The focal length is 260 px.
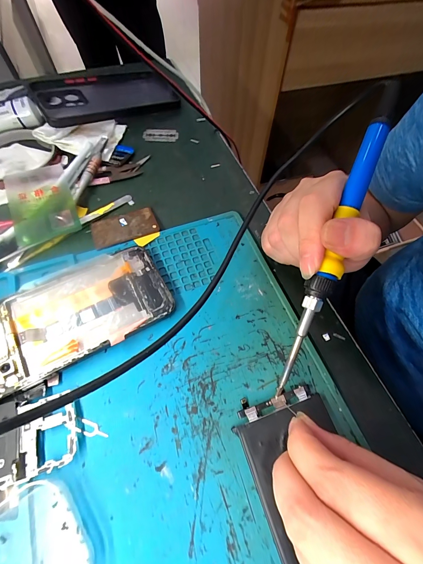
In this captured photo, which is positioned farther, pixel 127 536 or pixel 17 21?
pixel 17 21

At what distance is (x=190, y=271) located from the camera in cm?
23.9

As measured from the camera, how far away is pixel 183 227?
26.0 cm

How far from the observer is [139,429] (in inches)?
7.09

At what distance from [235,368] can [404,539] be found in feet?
0.40

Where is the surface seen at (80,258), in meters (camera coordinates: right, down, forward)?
(-0.117, -0.020, 0.243)

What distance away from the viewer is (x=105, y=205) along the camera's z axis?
274mm

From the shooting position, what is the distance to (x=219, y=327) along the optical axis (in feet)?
0.70

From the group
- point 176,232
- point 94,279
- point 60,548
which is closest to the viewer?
point 60,548

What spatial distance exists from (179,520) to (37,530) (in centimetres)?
8.0

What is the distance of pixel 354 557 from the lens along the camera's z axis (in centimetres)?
9.1

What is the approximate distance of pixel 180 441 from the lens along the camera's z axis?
0.579 ft

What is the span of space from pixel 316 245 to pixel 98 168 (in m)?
0.25

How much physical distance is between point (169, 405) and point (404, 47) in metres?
0.97

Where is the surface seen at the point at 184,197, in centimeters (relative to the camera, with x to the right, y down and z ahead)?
(-2.8, -9.1, 28.6)

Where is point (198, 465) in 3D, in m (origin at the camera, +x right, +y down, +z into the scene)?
(-0.008, 0.119, 0.170)

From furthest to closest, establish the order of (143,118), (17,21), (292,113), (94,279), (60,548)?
(17,21) → (292,113) → (143,118) → (94,279) → (60,548)

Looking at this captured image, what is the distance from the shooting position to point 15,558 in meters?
0.15

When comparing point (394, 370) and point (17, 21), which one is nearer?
point (394, 370)

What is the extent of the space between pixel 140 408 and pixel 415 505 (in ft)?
0.51

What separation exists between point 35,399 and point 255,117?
805mm

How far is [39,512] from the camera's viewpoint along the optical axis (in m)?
0.16

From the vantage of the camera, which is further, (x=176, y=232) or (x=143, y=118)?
(x=143, y=118)
